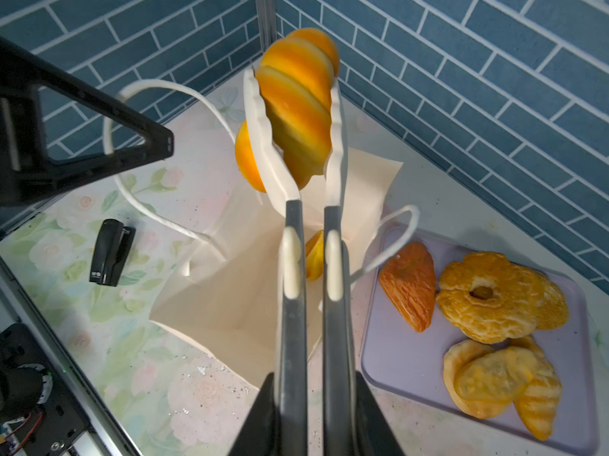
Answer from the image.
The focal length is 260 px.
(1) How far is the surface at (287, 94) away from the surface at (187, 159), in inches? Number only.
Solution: 19.4
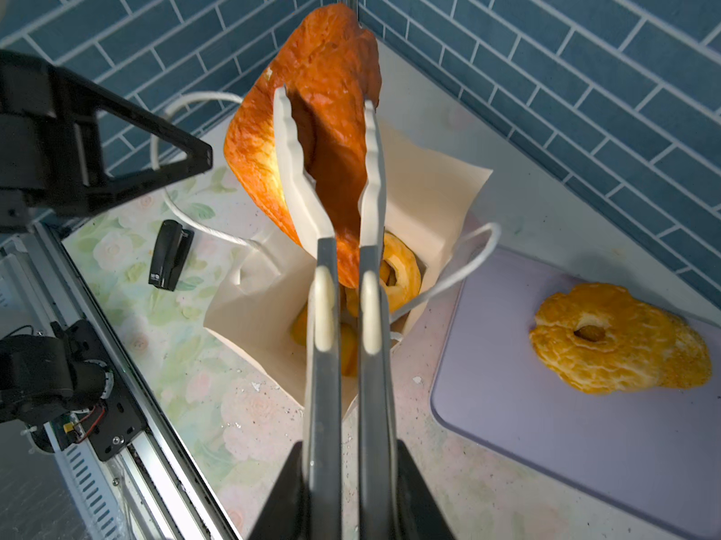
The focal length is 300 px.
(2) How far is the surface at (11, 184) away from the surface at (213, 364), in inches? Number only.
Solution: 14.9
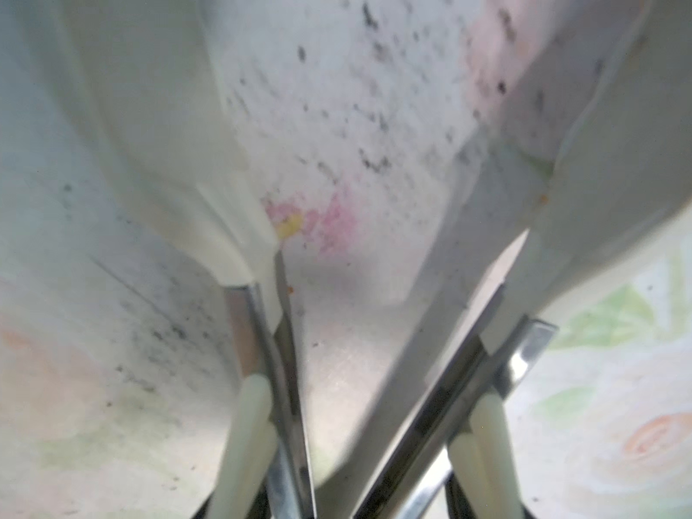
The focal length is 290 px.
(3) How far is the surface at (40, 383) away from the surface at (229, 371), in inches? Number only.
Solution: 2.2
